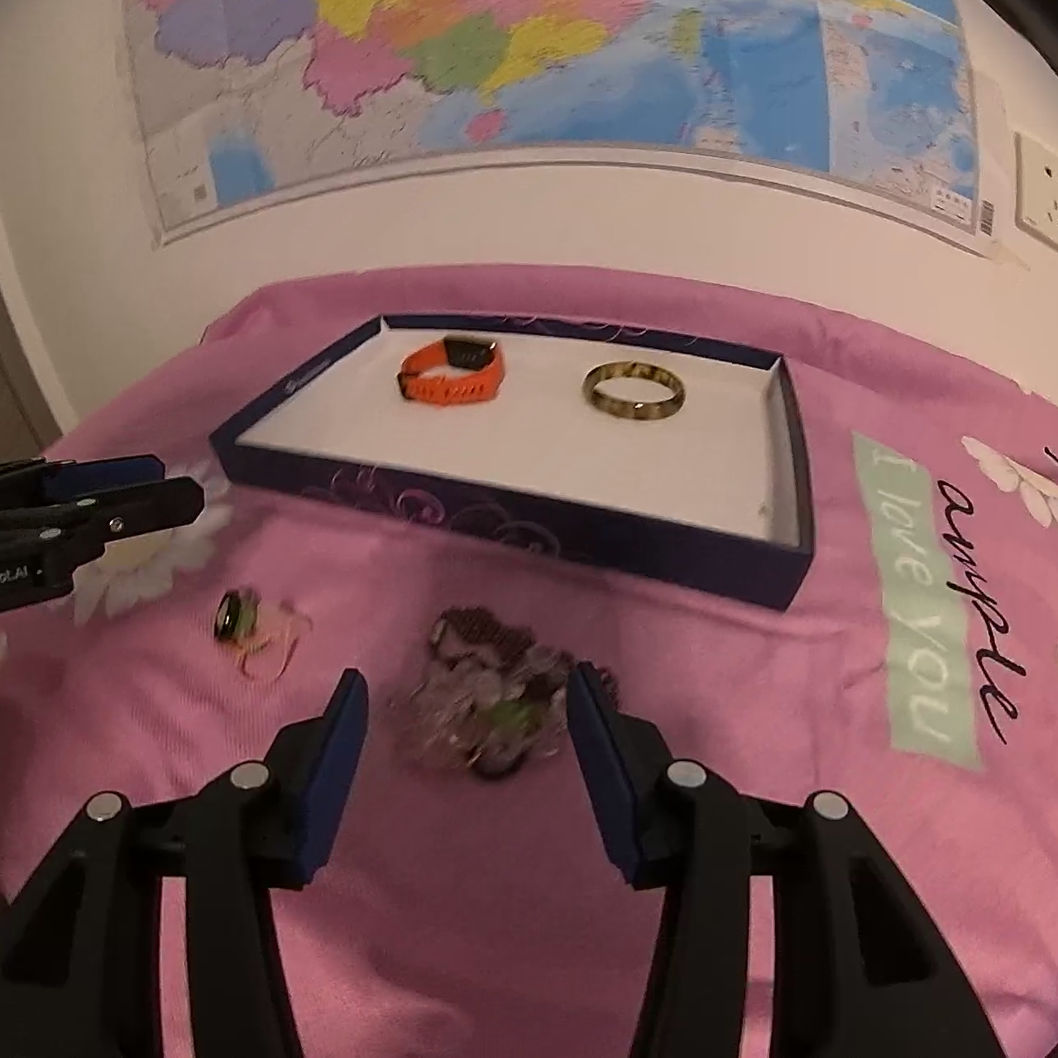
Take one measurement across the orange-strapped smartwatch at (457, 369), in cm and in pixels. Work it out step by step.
Physical span: about 6.5 cm
Edges: (398, 376), (503, 364)
Apparent span = sqrt((503 - 398)^2 + (376 - 364)^2) = 106 px
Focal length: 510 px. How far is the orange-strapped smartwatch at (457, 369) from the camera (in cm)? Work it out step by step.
Depth = focal length * physical span / apparent span = 510 * 6.5 / 106 = 31.3 cm
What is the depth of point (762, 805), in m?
0.069
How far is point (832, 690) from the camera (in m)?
0.138
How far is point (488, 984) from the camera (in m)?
0.094
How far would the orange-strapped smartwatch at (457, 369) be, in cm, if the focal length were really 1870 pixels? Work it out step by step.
Depth = focal length * physical span / apparent span = 1870 * 6.5 / 106 = 114.7 cm
